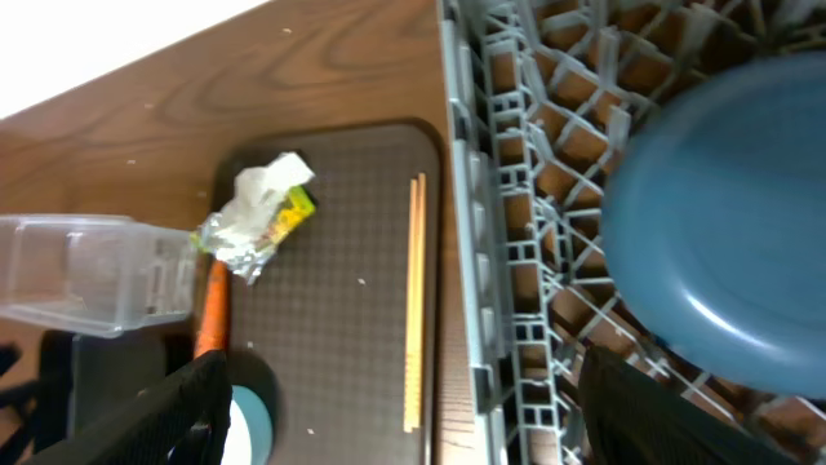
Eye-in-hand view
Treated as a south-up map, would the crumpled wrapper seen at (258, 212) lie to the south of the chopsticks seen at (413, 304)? yes
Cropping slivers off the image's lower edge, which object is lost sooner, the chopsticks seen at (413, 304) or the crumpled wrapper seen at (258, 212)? the chopsticks
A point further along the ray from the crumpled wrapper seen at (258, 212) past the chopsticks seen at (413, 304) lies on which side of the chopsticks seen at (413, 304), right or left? right
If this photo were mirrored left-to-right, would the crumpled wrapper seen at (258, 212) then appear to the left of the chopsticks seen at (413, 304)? no
